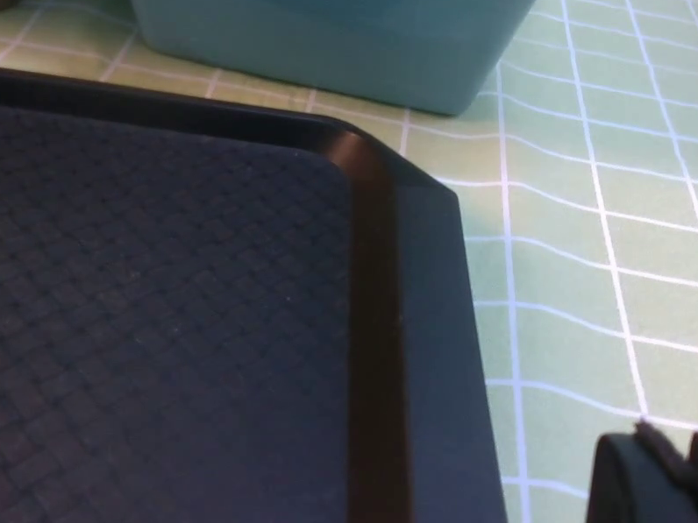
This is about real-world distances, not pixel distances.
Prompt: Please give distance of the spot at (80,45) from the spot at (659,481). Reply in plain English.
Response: That's roughly 37.5 centimetres.

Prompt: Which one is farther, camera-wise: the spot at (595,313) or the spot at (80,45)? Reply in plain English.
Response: It's the spot at (80,45).

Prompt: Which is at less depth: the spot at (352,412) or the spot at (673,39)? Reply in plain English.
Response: Looks like the spot at (352,412).

